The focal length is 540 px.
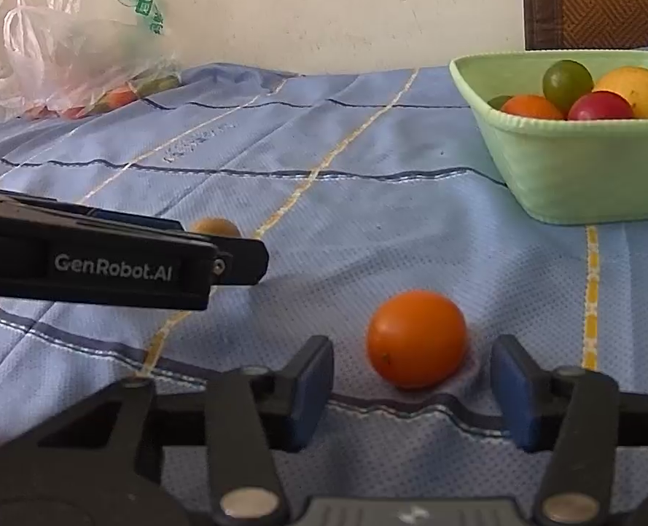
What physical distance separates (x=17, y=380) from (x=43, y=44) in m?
0.447

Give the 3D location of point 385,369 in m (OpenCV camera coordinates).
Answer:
(0.017, 0.031, 0.156)

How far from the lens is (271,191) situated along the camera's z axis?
0.307 meters

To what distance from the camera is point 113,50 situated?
55.2cm

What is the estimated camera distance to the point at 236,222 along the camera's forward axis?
0.913 ft

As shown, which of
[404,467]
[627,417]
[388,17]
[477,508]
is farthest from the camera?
[388,17]

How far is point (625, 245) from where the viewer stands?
203 mm

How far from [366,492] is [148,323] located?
11.7 cm

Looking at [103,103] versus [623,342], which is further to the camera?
[103,103]

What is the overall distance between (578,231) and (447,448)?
0.419 ft

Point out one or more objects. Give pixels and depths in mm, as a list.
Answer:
- orange fruit (416, 339): 152 mm
- basket (633, 173): 198 mm

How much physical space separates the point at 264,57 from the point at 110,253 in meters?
0.508

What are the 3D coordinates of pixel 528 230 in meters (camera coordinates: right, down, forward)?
(0.089, -0.014, 0.226)

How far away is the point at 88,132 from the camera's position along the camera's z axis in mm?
494

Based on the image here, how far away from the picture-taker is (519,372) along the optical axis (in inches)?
4.09

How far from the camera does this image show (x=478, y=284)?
0.651 ft

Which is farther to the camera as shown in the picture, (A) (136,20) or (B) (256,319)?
(A) (136,20)

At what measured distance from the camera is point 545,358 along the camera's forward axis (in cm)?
16.2
